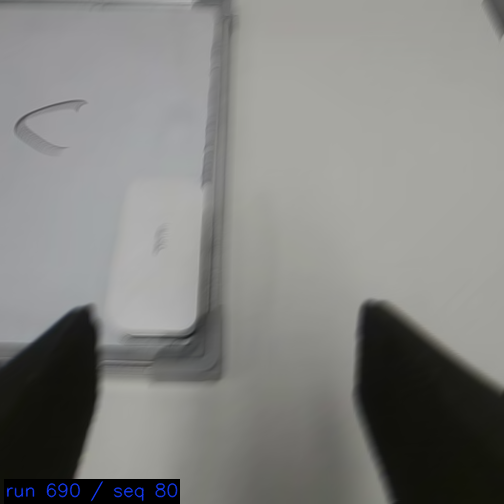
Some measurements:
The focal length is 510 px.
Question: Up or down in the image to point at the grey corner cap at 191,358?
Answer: Down

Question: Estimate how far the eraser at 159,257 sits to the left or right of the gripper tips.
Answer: Left 4.2 cm

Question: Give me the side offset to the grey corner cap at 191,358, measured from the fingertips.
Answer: Left 1.9 cm

